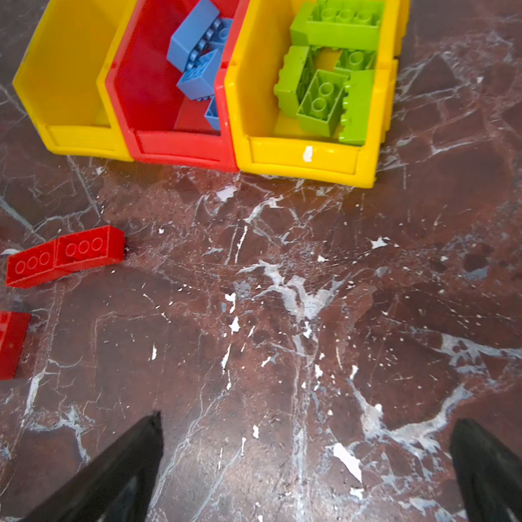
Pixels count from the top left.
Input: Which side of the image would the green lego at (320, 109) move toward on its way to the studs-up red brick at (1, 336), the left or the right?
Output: Left.
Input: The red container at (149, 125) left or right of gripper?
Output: Left.
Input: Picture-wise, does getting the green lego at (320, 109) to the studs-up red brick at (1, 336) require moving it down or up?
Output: Down.
